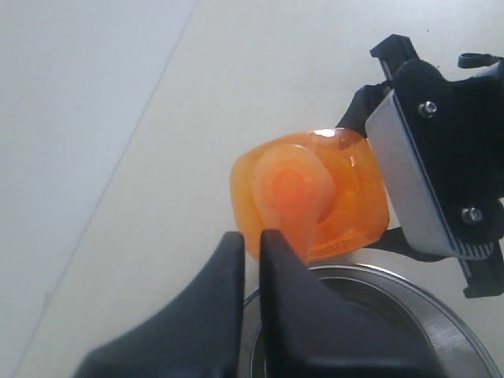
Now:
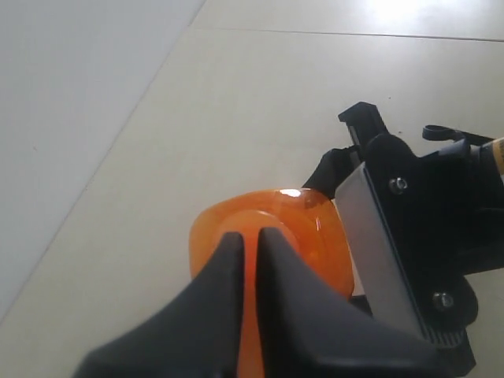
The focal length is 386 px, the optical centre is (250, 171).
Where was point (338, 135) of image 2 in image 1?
[372, 75]
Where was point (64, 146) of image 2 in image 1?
[105, 105]
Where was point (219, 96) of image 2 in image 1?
[248, 45]
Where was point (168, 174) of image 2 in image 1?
[204, 126]
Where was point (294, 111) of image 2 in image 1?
[325, 54]
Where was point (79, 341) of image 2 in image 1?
[138, 279]
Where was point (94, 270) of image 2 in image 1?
[145, 218]
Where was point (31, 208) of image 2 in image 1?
[82, 164]
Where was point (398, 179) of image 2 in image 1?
[428, 103]
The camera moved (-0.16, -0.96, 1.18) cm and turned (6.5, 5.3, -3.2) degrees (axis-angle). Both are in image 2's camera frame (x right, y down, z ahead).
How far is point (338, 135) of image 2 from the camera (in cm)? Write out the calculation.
In image 1: (372, 75)
Lens distortion: small
Corrected for the turn = (372, 75) rotated by (-6.5, -5.3, 3.2) degrees = (335, 128)
Shift in y = 128 - 135 = -7 px, too small to triangulate
Depth ≈ 47.8 cm
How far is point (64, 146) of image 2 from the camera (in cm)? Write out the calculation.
In image 1: (105, 105)
Lens distortion: small
Corrected for the turn = (105, 105) rotated by (-6.5, -5.3, 3.2) degrees = (68, 139)
Shift in y = 139 - 146 = -7 px, too small to triangulate
Depth ≈ 45.4 cm
